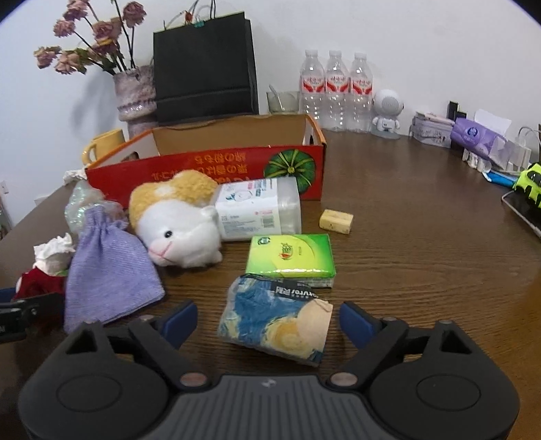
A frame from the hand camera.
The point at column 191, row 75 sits 53.7 centimetres from the camera.
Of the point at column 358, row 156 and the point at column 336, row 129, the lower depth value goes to the point at column 358, row 156.
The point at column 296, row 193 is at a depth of 22.8 centimetres.
